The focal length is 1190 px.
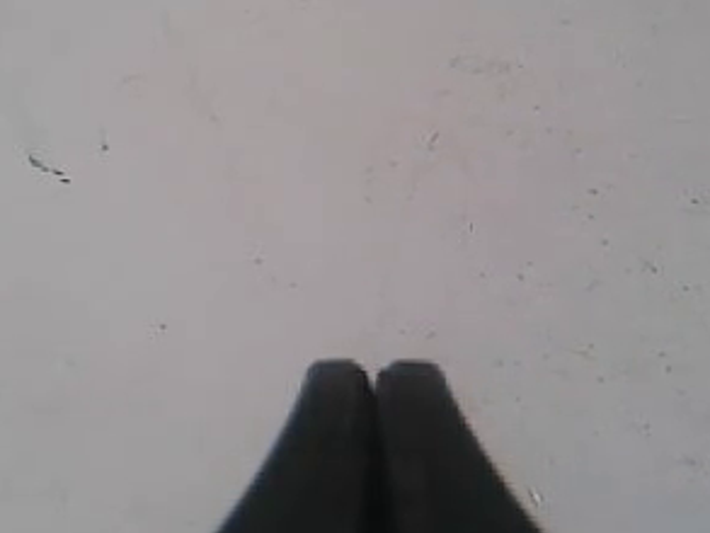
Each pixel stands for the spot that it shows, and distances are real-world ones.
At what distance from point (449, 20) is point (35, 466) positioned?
7.52 inches

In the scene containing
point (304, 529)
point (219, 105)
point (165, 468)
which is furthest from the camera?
point (219, 105)

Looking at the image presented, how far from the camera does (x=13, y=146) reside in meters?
0.29

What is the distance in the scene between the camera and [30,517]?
0.23m

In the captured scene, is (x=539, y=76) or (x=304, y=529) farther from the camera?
(x=539, y=76)

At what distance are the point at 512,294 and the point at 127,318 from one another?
9.1cm

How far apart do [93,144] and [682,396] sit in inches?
6.01

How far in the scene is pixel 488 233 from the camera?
299 millimetres

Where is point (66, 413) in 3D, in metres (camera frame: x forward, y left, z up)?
(0.244, 0.058, -0.029)

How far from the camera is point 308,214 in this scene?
0.29m

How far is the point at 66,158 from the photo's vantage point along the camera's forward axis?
0.952 feet

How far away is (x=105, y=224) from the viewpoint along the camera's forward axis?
278 millimetres

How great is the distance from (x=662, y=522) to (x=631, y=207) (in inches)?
3.67

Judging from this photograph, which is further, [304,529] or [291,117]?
[291,117]

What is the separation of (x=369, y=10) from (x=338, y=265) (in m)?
0.11

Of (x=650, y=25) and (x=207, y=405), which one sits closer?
(x=207, y=405)

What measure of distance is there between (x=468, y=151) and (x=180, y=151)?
0.08m

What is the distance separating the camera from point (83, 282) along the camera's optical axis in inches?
10.48

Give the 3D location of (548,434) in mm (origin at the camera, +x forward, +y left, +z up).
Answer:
(262, -41, -36)

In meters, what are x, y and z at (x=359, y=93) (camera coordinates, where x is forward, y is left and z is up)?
(0.328, -0.001, 0.048)

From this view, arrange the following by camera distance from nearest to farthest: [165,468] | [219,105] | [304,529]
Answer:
[304,529] → [165,468] → [219,105]

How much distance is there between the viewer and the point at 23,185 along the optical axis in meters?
0.28

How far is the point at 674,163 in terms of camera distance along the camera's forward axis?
13.08 inches
